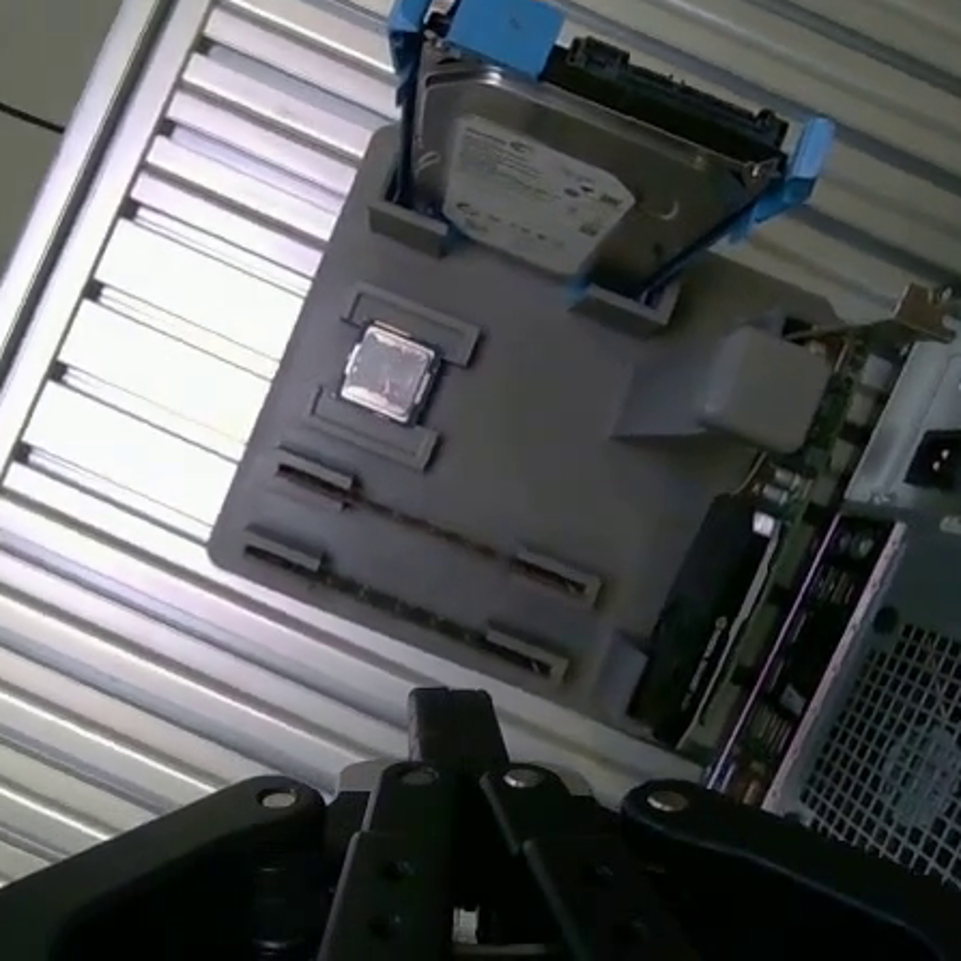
Which direction, left or right, must x grow across the image so that the hard drive gets a larger x than the square processor?

right

Suppose the hard drive is to be moved into the square processor's column of the photo. Is the needed shift toward the left?

yes

